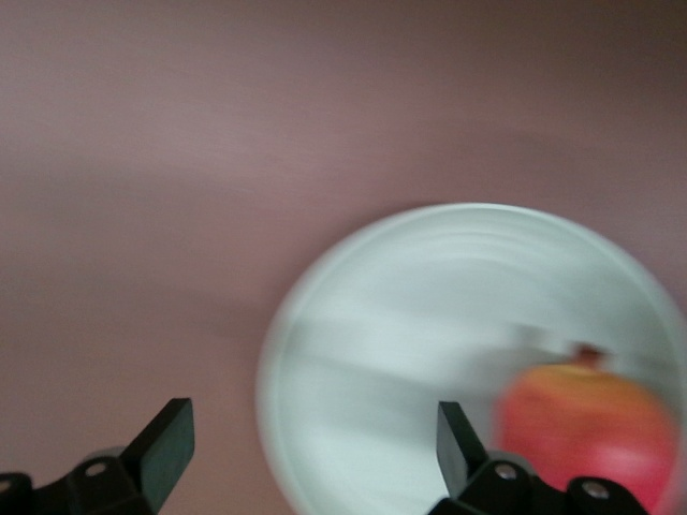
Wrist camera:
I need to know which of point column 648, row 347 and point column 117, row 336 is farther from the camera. Point column 117, row 336, I'd say.
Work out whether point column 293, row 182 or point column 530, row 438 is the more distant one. Point column 293, row 182 is the more distant one.
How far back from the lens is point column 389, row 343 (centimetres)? It's roughly 24.9 centimeters from the lens.
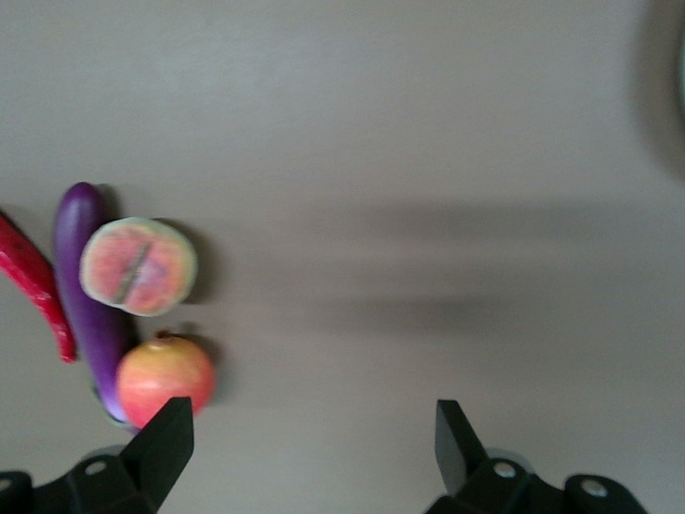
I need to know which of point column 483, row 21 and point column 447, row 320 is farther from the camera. Point column 447, row 320, I'd say.
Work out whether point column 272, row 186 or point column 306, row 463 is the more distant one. Point column 306, row 463 is the more distant one.
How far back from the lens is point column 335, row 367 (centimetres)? It's roughly 39.1 centimeters from the lens.
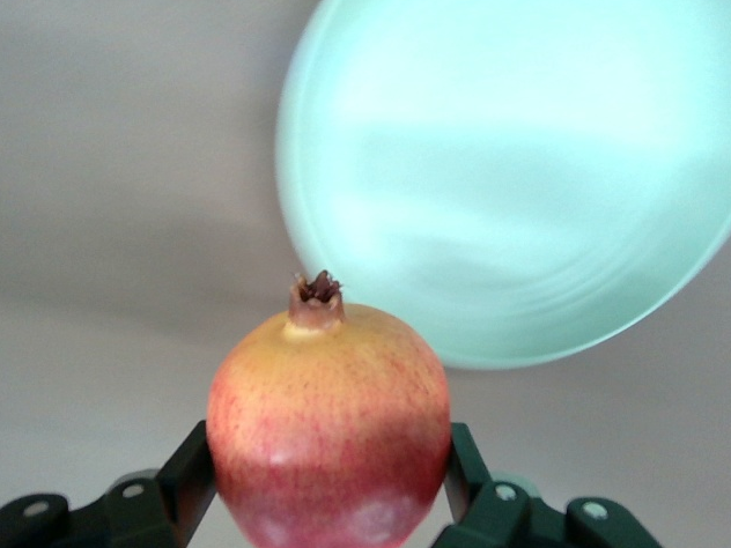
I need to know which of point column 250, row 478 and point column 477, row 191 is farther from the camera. Point column 477, row 191, I'd say.
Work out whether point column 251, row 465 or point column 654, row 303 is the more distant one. Point column 654, row 303 is the more distant one.
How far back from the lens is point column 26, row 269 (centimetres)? It's roughly 25.2 centimeters from the lens.
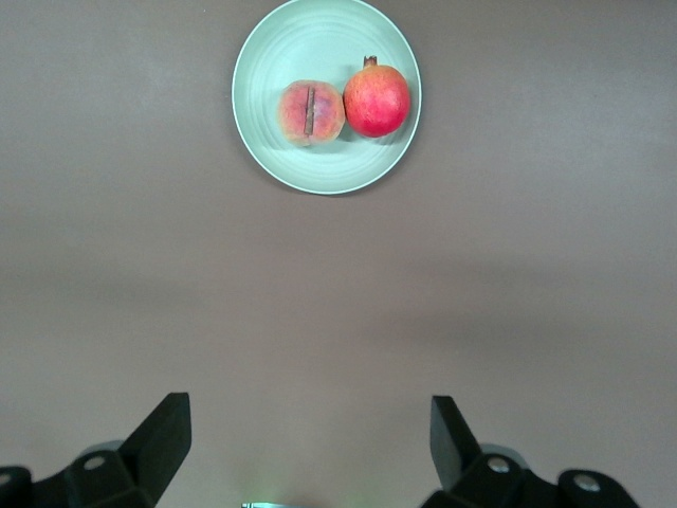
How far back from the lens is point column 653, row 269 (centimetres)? It's roughly 56.1 centimeters from the lens.
